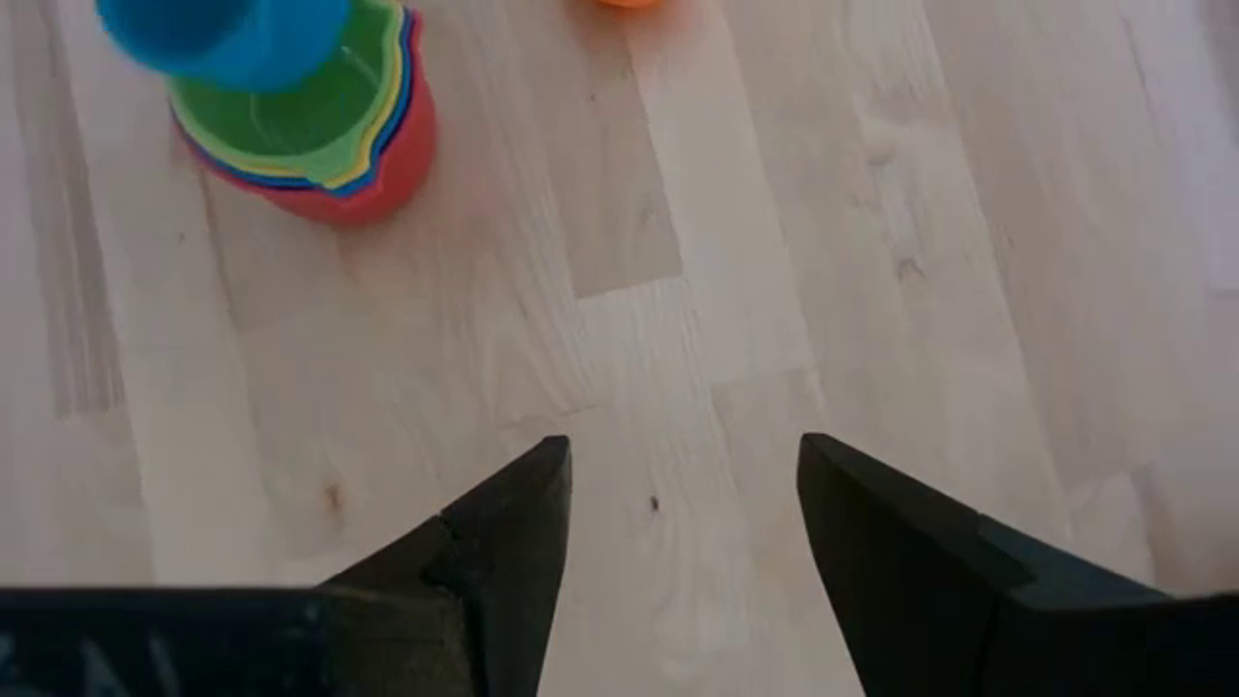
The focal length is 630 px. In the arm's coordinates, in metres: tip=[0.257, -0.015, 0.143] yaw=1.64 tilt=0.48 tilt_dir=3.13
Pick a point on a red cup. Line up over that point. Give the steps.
Red cup: at (351, 210)
Where the gripper would land: (632, 440)
Offset right in the image: about -0.107 m
Offset up in the image: about 0.086 m
Image right, in the arm's axes = (cos(yaw), sin(yaw)) = (cos(1.64), sin(1.64)) = (-0.069, 0.998)
Image up, in the arm's axes = (-sin(yaw), cos(yaw)) = (-0.998, -0.069)
Move = offset right * image right + offset up * image up = -0.107 * (-0.069, 0.998) + 0.086 * (-0.998, -0.069) = (-0.078, -0.113) m
New position = tip + move = (0.257, -0.015) + (-0.078, -0.113) = (0.179, -0.128) m
Distance to move = sqrt((-0.078)^2 + (-0.113)^2) = 0.137 m
Lined up to begin with (within 0.02 m)? 0.137 >= 0.02, so no
